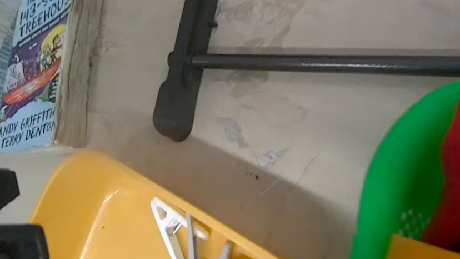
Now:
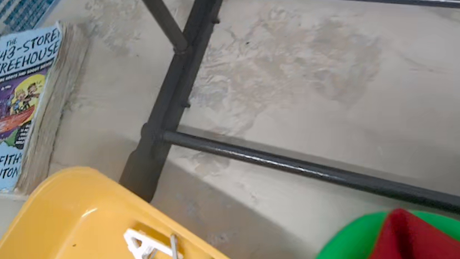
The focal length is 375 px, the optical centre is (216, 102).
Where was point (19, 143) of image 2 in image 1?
[52, 97]
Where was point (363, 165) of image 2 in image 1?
[430, 46]
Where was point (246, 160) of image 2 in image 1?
[288, 69]
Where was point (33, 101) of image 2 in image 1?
[58, 53]
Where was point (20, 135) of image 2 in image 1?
[52, 89]
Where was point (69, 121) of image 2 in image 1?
[98, 68]
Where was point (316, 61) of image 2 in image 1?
out of view
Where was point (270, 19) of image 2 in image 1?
out of view
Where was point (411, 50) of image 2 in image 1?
out of view
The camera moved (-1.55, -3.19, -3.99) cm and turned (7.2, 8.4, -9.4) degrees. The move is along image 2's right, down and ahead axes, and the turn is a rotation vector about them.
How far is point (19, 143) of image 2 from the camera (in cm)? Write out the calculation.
In image 1: (52, 97)
Lens distortion: small
Corrected for the turn = (52, 97) rotated by (-7.2, -8.4, 9.4) degrees = (-19, 112)
Disparity in x = -19 − 19 = -38 px
Pixels from centre = -19 − 216 = -235 px
Depth = (focal length × move right − pixels from centre × move ahead) ÷ disparity = (375 × (-1.55) − (-235) × (-3.99)) ÷ (-38) = (-581.25 − 937.65) ÷ (-38) = -1518.9 ÷ (-38) = 40.0 cm
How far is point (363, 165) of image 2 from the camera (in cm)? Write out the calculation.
In image 1: (430, 46)
Lens distortion: small, but non-square pixels can throw off triangulation
Estimated depth ≈ 33.2 cm
